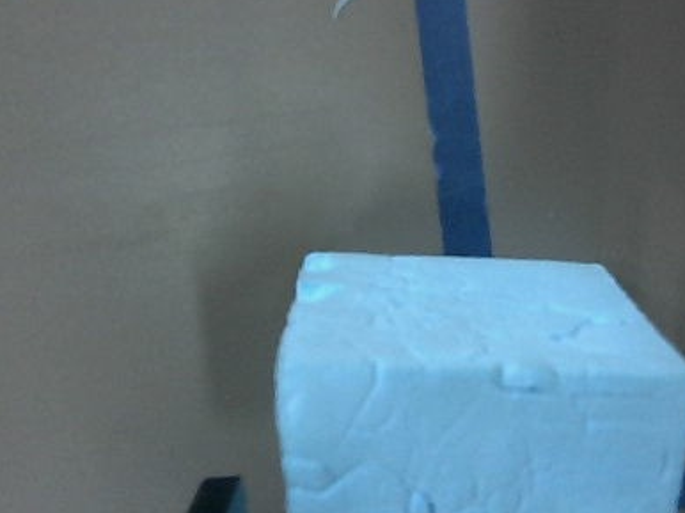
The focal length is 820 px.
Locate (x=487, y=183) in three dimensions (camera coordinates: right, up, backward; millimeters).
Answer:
(29, 15, -165)

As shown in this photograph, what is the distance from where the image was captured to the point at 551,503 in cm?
11.8

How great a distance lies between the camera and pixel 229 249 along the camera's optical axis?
0.562 ft

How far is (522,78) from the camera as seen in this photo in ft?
0.52

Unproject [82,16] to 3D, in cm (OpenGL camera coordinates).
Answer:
(-5.0, 4.6, -16.0)

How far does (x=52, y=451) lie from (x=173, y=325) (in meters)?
0.04

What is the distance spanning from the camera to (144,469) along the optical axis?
7.30 inches

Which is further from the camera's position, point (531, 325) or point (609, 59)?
point (609, 59)

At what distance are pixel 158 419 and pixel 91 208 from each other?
0.05 m

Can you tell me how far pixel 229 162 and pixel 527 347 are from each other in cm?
7.5

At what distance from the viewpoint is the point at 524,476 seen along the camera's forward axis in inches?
4.63

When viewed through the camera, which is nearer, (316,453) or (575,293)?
(316,453)

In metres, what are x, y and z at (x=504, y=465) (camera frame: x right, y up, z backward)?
(0.023, -0.030, -0.117)

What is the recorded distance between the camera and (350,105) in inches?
6.39

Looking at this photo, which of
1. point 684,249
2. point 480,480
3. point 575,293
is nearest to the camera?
point 480,480

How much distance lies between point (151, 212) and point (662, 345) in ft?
0.33

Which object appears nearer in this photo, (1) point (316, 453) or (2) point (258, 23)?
(1) point (316, 453)

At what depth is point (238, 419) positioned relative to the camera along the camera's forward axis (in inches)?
7.15

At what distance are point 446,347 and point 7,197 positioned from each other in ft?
0.33

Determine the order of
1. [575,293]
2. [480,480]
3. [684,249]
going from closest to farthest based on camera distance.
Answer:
[480,480]
[575,293]
[684,249]

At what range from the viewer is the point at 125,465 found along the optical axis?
0.609ft

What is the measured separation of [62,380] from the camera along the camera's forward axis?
181 mm

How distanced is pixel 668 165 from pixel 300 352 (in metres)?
0.09
